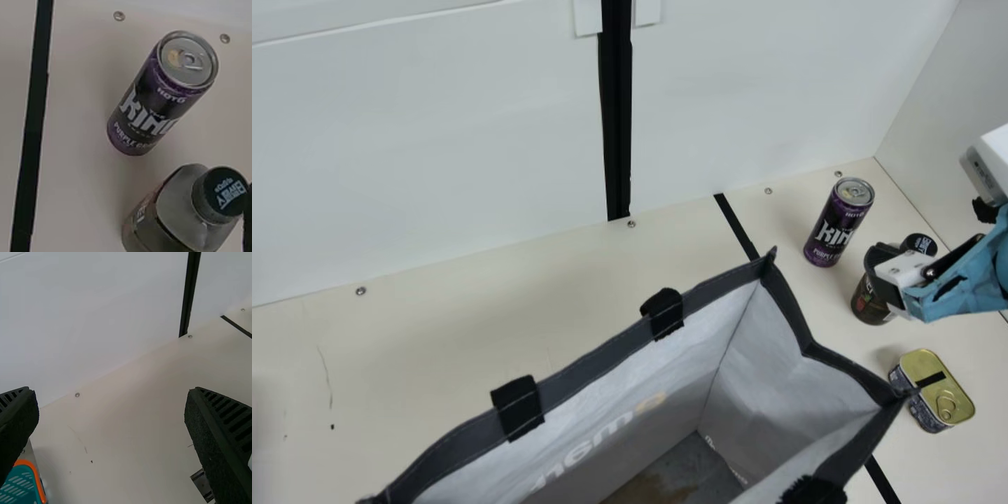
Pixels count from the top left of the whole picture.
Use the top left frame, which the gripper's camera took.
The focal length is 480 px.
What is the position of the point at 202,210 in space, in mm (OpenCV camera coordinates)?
(55, 61, 342)

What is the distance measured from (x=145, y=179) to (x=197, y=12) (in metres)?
0.233

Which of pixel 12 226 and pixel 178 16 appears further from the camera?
pixel 178 16

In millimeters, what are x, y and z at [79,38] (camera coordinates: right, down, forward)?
(-53, -100, 559)

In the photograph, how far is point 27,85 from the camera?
0.515 m

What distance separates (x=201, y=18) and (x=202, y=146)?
6.96 inches

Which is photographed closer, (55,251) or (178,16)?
(55,251)

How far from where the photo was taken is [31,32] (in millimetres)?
544

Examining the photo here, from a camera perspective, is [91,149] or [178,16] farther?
[178,16]

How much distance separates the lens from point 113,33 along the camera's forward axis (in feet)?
1.894

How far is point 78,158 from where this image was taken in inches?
19.62

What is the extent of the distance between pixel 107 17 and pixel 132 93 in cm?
17.4

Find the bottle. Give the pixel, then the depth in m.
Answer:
(170, 226), 0.369 m

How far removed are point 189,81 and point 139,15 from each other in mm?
233

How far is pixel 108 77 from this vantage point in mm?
549

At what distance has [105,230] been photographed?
475 mm

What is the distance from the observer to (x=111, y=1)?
59.4cm

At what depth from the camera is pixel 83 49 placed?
21.84 inches
